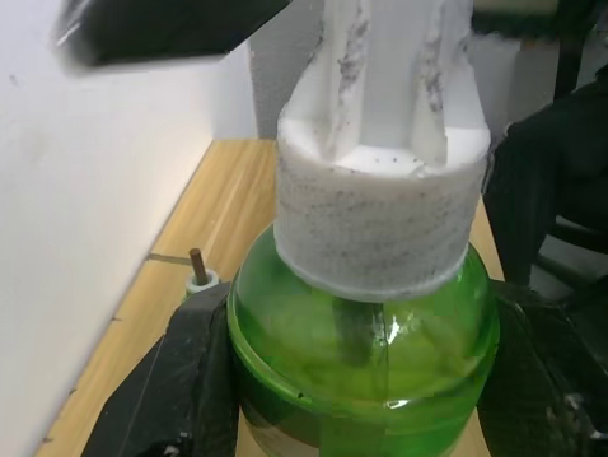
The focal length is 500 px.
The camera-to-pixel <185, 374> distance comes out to 6.3 centimetres.
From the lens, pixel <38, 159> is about 28.3 centimetres away.
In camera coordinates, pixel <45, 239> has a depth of 28.8 centimetres.
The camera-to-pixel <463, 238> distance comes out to 6.1 centimetres.
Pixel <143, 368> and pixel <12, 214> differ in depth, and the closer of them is pixel <143, 368>.
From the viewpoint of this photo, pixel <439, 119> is 5.3 centimetres away.
